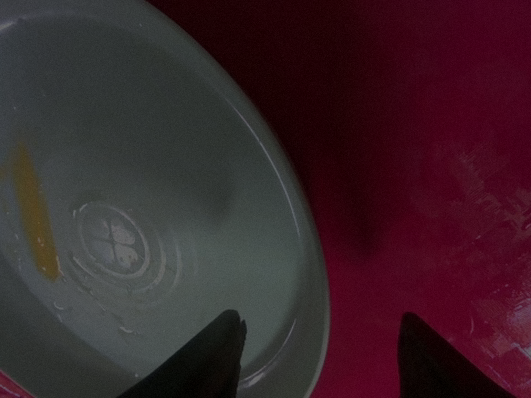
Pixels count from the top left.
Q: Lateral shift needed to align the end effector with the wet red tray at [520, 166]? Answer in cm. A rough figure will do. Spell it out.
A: five centimetres right
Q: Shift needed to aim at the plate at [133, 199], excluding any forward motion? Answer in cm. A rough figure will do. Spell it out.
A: six centimetres left, two centimetres up
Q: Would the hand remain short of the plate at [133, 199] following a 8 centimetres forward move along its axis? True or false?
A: false
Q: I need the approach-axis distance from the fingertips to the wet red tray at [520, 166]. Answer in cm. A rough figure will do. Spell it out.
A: two centimetres
